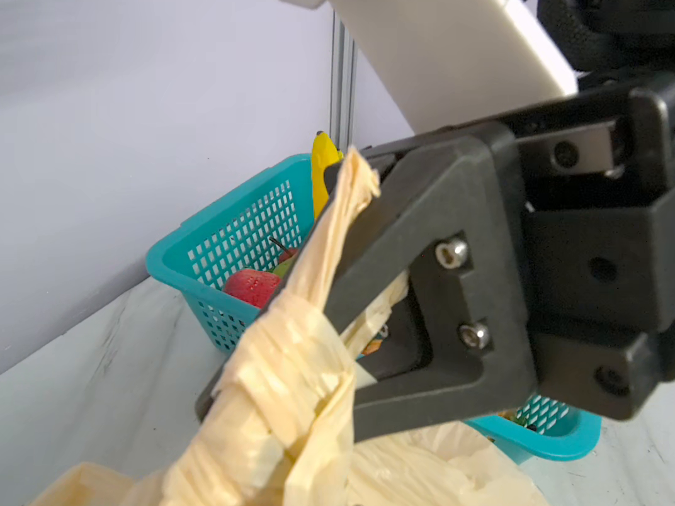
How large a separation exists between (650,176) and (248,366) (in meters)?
0.088

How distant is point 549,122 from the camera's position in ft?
0.331

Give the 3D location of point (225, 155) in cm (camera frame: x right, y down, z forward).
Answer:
(-14.9, -11.9, 58.4)

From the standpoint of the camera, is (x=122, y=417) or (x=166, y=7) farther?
(x=166, y=7)

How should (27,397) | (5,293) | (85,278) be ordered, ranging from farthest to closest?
(85,278), (5,293), (27,397)

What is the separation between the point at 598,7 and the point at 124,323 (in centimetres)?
44.6

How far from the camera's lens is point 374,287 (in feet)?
0.303

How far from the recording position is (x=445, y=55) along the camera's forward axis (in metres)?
0.110

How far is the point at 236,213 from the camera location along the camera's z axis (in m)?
0.437

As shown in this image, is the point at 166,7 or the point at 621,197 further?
the point at 166,7

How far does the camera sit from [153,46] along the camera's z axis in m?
0.454

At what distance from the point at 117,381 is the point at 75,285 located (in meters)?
0.125

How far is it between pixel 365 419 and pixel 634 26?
0.132m

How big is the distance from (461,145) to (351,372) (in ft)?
0.171

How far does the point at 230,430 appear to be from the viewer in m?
0.079

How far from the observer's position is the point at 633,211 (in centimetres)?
8.5

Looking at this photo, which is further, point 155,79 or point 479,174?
point 155,79

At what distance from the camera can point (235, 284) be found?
36.9 centimetres

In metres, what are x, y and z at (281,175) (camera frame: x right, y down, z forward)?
(-0.064, -0.079, 0.491)

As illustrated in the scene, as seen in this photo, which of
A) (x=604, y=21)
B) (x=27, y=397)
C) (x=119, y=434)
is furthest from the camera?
(x=27, y=397)

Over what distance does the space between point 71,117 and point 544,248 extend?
434 mm

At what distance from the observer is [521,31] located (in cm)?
9.9

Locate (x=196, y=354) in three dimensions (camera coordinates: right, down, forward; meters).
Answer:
(-0.137, 0.094, 0.409)
